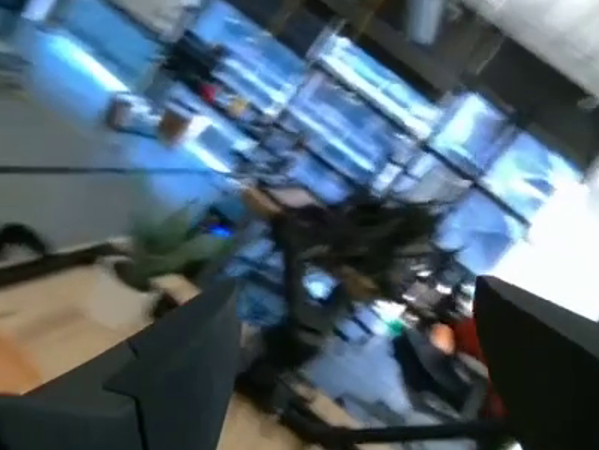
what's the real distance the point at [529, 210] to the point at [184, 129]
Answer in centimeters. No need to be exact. 337 centimeters
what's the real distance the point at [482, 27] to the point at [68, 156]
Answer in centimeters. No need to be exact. 363 centimeters
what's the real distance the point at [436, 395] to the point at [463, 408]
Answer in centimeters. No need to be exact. 15 centimeters
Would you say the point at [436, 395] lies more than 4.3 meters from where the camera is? no
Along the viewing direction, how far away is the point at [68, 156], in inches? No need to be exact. 132 inches
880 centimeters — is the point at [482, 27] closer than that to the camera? yes
